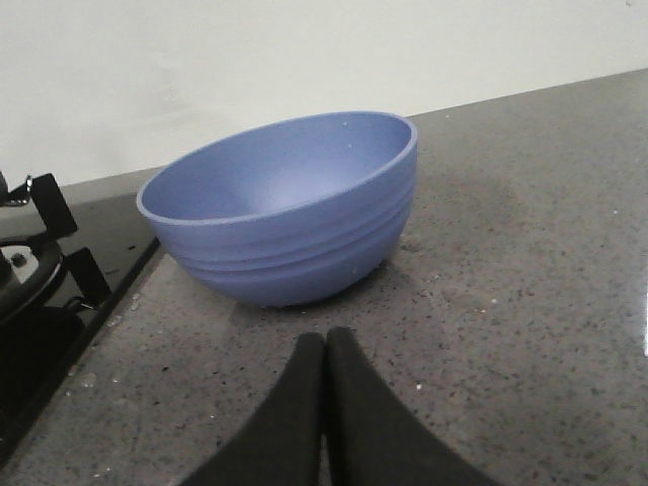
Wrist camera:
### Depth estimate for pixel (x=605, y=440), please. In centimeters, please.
16.0 cm

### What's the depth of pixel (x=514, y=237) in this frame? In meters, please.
0.280 m

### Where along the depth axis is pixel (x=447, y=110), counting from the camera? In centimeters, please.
53.2 cm

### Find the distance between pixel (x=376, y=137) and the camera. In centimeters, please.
29.8 cm

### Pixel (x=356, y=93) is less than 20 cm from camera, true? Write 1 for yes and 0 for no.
0

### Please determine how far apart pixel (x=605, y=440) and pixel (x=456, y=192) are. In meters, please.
0.211 m

